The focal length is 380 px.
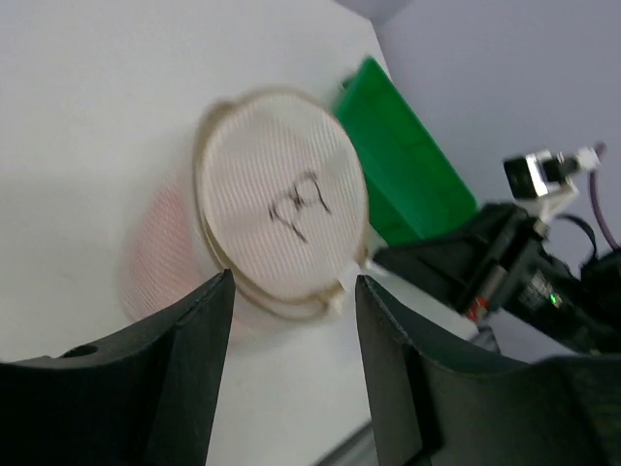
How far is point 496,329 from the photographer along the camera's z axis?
78.2 centimetres

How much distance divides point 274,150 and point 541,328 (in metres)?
0.270

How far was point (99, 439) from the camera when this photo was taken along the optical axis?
0.060 meters

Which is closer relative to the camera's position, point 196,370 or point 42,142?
point 196,370

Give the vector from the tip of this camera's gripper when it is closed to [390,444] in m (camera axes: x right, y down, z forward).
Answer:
(0.025, 0.031, -0.061)

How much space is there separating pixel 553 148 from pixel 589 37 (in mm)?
179

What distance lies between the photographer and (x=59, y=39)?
33.8 centimetres

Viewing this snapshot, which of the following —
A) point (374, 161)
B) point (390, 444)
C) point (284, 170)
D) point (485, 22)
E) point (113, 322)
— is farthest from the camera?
point (485, 22)

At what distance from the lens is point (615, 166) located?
613 millimetres

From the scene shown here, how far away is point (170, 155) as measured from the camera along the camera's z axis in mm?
383

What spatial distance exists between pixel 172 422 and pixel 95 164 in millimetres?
307

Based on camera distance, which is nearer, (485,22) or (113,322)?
(113,322)

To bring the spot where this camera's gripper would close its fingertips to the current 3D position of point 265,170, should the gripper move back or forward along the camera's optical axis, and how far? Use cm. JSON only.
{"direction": "forward", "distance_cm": 12.3}

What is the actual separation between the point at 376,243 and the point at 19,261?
448mm

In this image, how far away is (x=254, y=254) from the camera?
0.256 meters

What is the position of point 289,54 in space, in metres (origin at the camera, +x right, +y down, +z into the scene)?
(-0.030, -0.275, 0.575)

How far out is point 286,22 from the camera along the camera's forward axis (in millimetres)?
596

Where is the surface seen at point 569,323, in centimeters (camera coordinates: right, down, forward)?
(21.4, 7.3, 30.9)

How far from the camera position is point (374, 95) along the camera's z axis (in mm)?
670

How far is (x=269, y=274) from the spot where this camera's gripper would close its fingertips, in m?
0.114

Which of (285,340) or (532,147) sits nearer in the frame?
(285,340)

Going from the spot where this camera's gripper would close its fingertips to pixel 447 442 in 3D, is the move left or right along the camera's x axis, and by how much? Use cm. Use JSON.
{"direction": "right", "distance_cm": 2.8}

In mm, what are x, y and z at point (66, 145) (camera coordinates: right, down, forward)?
(-204, -76, 317)

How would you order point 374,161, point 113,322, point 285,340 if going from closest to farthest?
point 113,322
point 285,340
point 374,161

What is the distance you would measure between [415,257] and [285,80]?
14.03 inches

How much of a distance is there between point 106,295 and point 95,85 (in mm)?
196

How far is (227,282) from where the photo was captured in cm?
13.8
